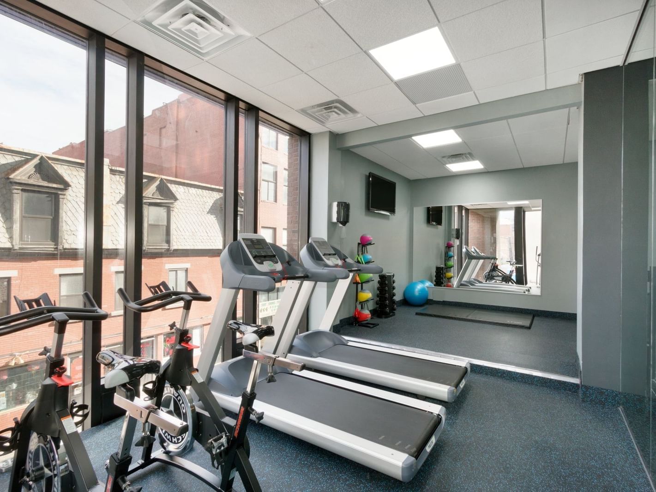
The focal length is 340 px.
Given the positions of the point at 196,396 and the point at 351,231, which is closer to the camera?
the point at 196,396

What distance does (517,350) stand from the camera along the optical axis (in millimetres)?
4047

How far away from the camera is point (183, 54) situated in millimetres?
2857

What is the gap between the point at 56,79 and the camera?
241 cm

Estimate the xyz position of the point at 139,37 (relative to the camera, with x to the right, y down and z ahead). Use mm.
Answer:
(-1472, -1625, 2623)

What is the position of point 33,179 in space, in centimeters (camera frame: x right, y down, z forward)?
(-200, -45, 229)

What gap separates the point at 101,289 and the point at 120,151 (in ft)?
3.67

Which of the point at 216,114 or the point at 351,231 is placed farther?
the point at 351,231

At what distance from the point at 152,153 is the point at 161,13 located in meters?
1.11

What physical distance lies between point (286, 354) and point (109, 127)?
8.09ft

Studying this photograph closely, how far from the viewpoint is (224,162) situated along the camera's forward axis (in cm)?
368

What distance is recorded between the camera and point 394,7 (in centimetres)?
228

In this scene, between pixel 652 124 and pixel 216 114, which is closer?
pixel 652 124

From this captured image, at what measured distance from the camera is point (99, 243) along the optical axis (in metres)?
2.54

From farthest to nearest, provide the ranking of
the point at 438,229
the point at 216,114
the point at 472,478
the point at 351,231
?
the point at 438,229, the point at 351,231, the point at 216,114, the point at 472,478

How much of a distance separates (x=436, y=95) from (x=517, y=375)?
2.97 metres

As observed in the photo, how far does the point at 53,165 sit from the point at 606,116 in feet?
14.4

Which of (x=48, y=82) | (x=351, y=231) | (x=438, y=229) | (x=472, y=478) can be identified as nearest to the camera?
(x=472, y=478)

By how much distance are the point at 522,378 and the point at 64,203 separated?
13.9 feet

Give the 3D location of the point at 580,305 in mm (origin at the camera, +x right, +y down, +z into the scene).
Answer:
(2331, 546, 3100)

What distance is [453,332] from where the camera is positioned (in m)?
4.91

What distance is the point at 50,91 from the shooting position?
93.5 inches

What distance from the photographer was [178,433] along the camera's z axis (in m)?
1.22
